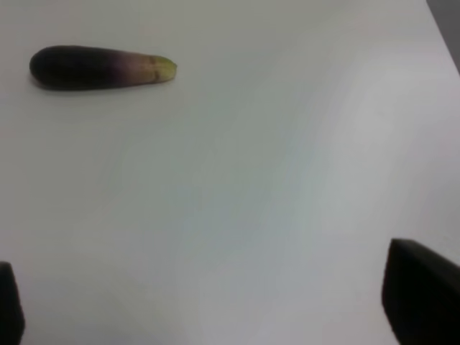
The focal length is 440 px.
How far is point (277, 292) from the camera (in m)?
0.38
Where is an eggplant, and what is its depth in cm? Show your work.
Position in the image: (60, 67)
Endpoints: (29, 67), (176, 67)
Span in the image = 176 − 29 = 147 px
Physical span ≈ 15.5 cm
Distance = focal length × physical span / span in the image = 440 × 15.5 / 147 = 46.4 cm
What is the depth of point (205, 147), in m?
0.46
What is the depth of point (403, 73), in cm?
53.6
